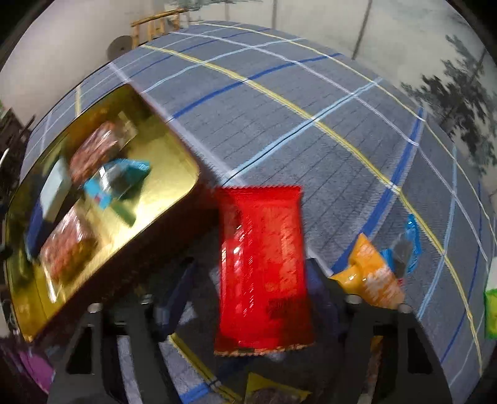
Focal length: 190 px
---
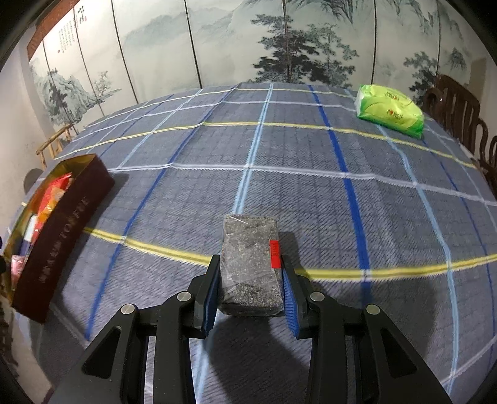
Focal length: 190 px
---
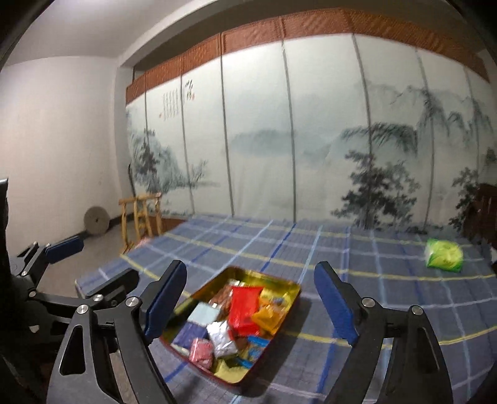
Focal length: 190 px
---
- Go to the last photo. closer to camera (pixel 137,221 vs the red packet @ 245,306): the red packet @ 245,306
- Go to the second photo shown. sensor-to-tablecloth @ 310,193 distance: 0.161 m
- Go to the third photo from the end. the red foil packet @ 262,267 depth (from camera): 0.109 m
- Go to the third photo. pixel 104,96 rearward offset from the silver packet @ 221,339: 1.723 m
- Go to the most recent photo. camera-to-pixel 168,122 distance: 1.504 m
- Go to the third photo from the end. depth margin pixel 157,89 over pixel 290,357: 0.106 m
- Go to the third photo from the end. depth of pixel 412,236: 0.108 m
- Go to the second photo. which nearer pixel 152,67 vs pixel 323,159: pixel 323,159
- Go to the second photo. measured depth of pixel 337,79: 0.747 m
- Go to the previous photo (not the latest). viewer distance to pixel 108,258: 0.134 m
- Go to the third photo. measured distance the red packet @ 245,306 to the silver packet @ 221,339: 0.082 m
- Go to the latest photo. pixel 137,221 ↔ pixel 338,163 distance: 1.536 m
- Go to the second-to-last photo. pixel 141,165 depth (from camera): 0.219 m
